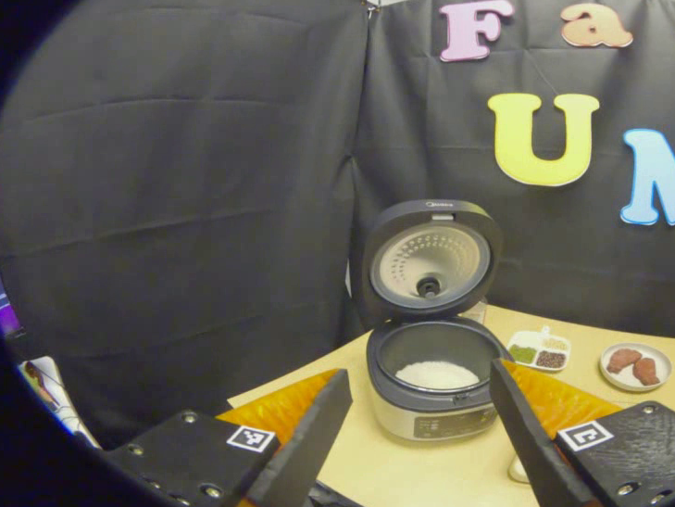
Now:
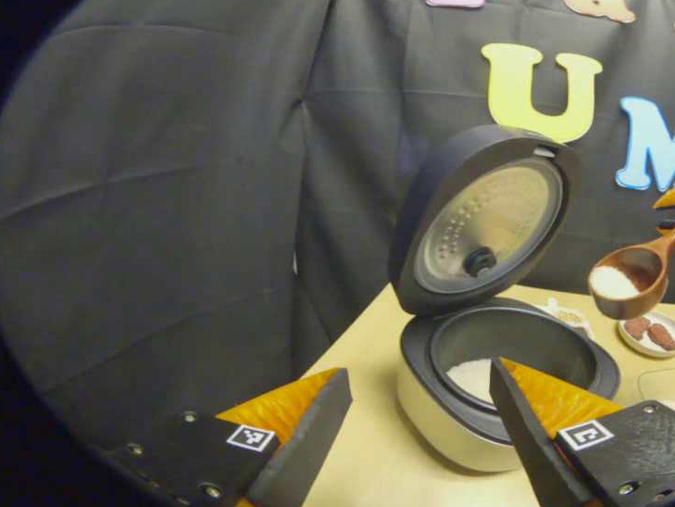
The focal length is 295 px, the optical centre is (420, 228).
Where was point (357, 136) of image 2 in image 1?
[395, 185]
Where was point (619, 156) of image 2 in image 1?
[624, 192]
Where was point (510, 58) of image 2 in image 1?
[512, 108]
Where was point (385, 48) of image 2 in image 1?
[412, 108]
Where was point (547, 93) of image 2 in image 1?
[548, 137]
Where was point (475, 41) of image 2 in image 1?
[483, 93]
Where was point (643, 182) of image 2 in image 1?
[649, 217]
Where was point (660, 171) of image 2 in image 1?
[669, 204]
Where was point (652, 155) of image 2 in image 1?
[659, 188]
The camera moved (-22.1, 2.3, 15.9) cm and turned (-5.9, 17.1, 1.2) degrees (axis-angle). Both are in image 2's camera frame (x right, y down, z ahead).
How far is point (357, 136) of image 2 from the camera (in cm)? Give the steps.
Same point in image 1: (395, 185)
Lens distortion: too large to triangulate
Estimated depth ≈ 81.7 cm
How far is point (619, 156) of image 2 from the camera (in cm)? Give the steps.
Same point in image 1: (624, 192)
Lens distortion: too large to triangulate
Estimated depth ≈ 69.7 cm
